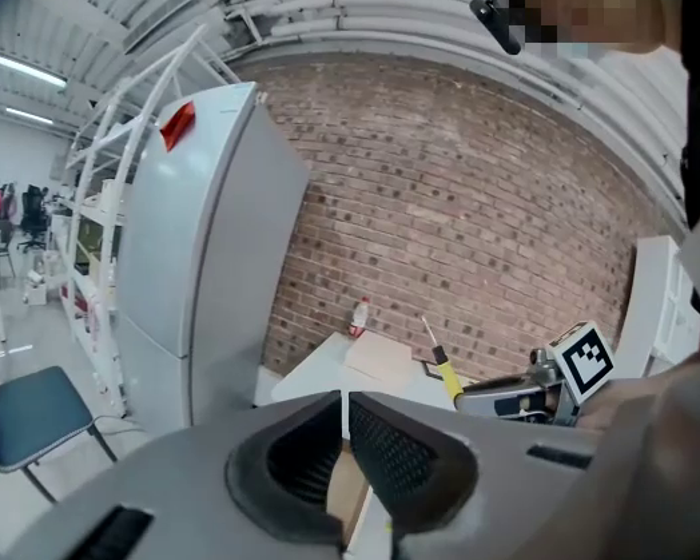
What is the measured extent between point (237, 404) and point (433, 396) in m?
0.946

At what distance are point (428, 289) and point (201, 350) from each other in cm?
96.3

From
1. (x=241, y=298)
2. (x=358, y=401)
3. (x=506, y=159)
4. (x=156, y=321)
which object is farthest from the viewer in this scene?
(x=506, y=159)

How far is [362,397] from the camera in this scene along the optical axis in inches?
3.63

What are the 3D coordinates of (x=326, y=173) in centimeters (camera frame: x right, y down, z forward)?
(-11.9, -56.3, 98.9)

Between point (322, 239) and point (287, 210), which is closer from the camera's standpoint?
point (287, 210)

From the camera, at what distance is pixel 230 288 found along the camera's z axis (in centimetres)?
63.8

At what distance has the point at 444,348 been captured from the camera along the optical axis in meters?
0.900

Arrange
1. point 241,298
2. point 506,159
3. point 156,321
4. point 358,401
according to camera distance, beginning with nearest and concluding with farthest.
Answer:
point 358,401
point 156,321
point 241,298
point 506,159

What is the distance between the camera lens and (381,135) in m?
0.935

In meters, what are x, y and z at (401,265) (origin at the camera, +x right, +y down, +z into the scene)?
(0.243, -0.071, 0.936)

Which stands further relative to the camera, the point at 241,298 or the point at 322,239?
the point at 322,239

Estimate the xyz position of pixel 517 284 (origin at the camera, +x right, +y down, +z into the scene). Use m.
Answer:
(0.830, 0.008, 0.833)

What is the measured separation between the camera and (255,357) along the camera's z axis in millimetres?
942

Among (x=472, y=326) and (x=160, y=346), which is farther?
(x=472, y=326)

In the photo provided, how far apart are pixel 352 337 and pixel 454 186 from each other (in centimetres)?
90.0

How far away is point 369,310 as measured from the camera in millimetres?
964

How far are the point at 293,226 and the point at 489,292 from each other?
1.005m

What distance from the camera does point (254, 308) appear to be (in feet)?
2.701

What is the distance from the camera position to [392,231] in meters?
0.941

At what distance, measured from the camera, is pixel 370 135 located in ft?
3.097

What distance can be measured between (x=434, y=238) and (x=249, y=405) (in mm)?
1379

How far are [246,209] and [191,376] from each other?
0.595 metres
